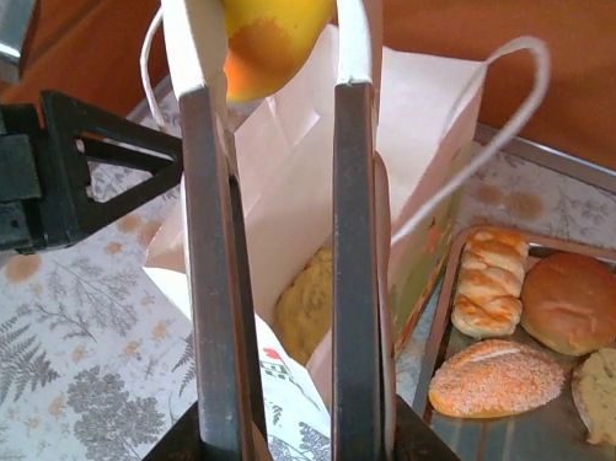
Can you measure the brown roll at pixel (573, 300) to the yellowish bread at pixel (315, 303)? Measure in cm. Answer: 23.0 cm
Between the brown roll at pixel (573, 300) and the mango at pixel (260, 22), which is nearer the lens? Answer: the mango
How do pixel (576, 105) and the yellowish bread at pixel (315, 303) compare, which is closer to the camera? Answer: the yellowish bread at pixel (315, 303)
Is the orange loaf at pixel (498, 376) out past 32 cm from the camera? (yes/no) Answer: yes
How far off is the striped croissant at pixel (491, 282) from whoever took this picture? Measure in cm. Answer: 45.1 cm
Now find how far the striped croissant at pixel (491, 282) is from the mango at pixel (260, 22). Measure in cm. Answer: 39.0 cm
